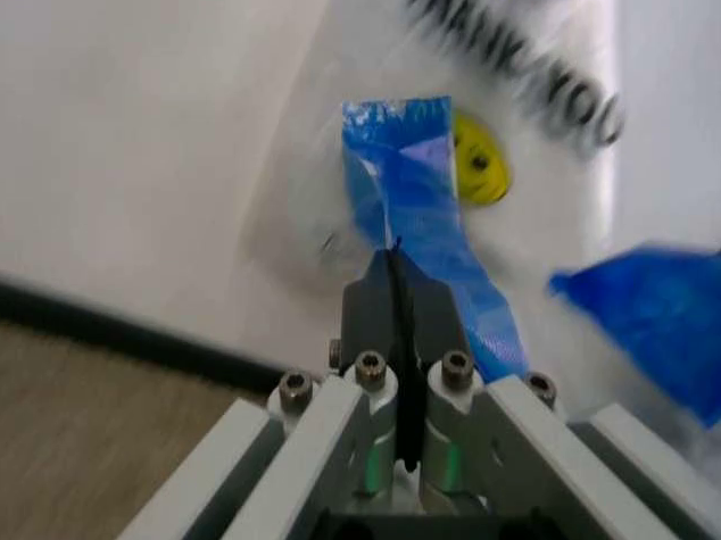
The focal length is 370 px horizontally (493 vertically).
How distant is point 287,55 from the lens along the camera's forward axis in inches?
14.93

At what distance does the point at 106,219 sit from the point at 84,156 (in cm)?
6.2

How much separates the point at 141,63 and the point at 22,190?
0.181 m

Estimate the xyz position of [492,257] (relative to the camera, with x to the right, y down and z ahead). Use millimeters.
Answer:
(162, -12, 454)

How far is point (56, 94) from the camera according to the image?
359 millimetres

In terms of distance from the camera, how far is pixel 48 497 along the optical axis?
396 mm

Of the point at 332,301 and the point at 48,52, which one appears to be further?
the point at 332,301

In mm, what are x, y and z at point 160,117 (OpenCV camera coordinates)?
(-209, -120, 385)

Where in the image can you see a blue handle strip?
[412, 212]

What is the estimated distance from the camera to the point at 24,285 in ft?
1.492

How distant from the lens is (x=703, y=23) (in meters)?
0.437

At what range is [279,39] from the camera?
37.1cm

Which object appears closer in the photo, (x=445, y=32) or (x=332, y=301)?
(x=445, y=32)

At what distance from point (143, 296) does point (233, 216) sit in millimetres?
157

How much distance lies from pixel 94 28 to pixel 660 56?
0.614 meters

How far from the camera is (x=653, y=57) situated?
44.2 centimetres

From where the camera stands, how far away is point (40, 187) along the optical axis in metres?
0.399
